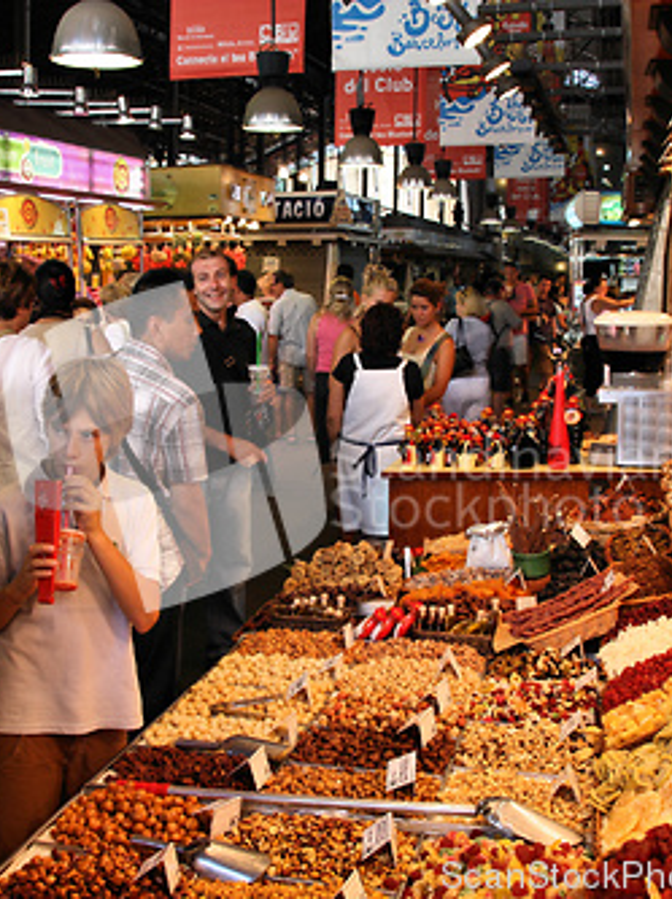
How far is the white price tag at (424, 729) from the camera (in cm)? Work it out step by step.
Edge pixels: (421, 710), (428, 743)
True span ≈ 11.0 cm
Span in pixels = sqrt((428 - 421)^2 + (743 - 710)^2) = 34 px
Focal length ≈ 1100 px
Distance = focal length * true span / span in pixels = 1100 * 11.0 / 34 = 355.9 cm
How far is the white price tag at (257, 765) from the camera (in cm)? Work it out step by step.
Edge pixels: (261, 745), (255, 789)
True span ≈ 13.4 cm
Span in pixels = sqrt((261 - 255)^2 + (789 - 745)^2) = 44 px
Distance = focal length * true span / span in pixels = 1100 * 13.4 / 44 = 335.0 cm
